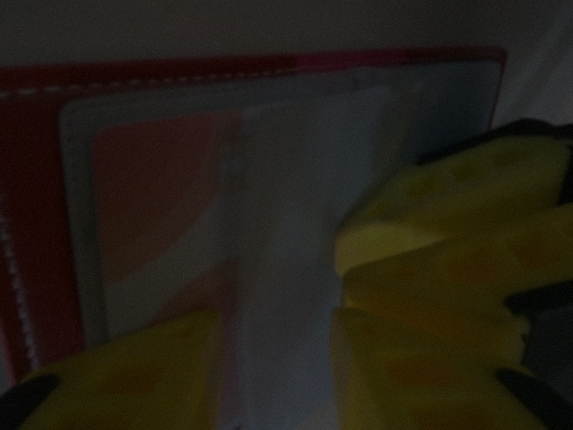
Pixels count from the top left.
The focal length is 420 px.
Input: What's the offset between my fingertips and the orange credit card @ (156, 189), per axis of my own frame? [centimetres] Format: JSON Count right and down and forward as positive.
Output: {"right_cm": -2.1, "down_cm": -3.7, "forward_cm": -0.3}
